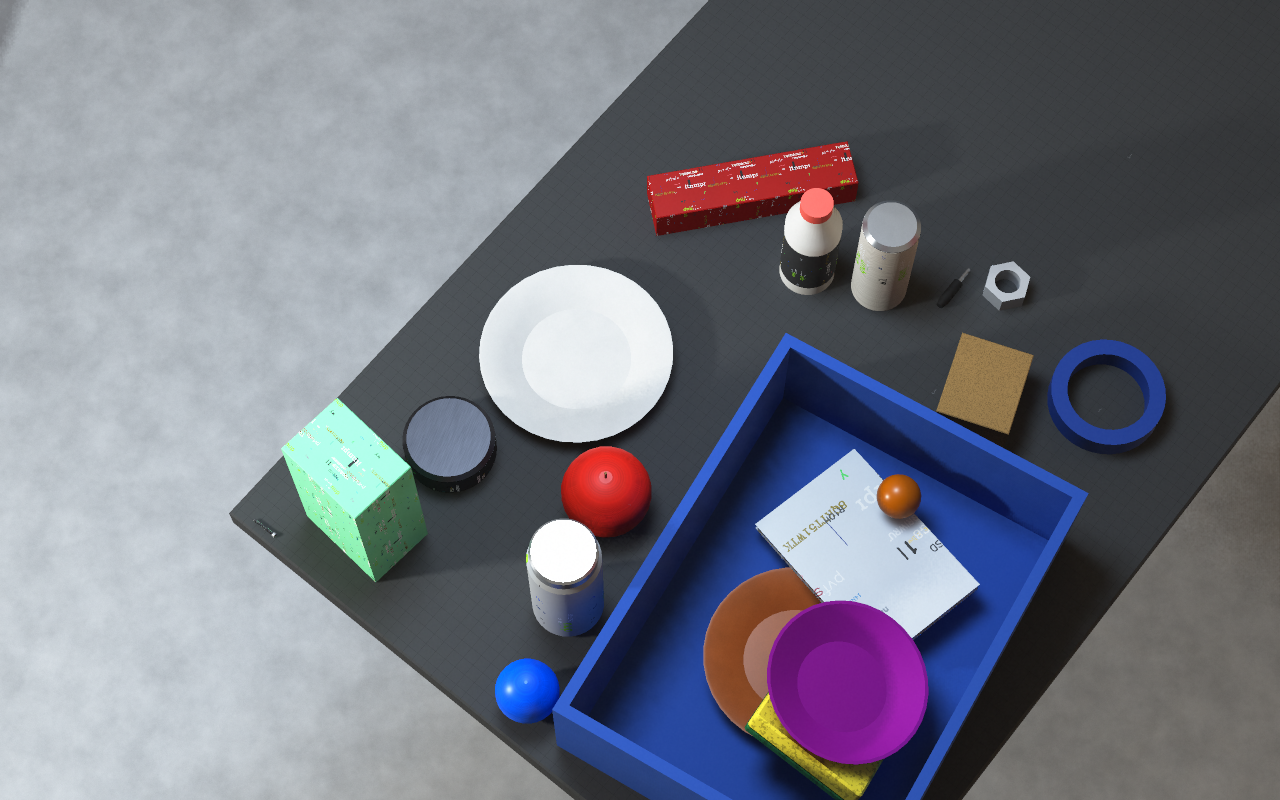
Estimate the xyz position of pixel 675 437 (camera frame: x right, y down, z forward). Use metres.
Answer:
(0.033, 0.035, 2.184)

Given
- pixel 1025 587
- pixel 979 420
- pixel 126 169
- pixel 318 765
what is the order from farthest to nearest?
1. pixel 126 169
2. pixel 318 765
3. pixel 979 420
4. pixel 1025 587

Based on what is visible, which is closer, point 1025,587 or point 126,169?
point 1025,587

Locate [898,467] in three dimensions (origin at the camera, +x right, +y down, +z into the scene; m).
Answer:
(0.239, 0.062, 2.169)

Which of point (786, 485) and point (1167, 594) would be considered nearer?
point (786, 485)

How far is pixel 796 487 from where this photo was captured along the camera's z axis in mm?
2162

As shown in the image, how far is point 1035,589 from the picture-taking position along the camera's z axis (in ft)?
6.566

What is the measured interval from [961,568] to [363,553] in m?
0.530

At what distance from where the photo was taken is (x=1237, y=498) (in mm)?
3073

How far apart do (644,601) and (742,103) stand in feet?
1.802

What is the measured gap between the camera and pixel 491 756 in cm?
294.2

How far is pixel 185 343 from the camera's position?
3159 mm

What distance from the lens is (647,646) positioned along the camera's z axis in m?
2.104

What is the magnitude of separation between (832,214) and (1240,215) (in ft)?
1.400

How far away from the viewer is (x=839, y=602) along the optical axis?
203.6cm

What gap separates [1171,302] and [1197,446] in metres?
0.148

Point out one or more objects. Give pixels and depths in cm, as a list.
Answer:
- ball [898, 496]: 208.7 cm
- nut [1011, 275]: 223.6 cm

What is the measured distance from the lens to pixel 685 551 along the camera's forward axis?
2120 millimetres
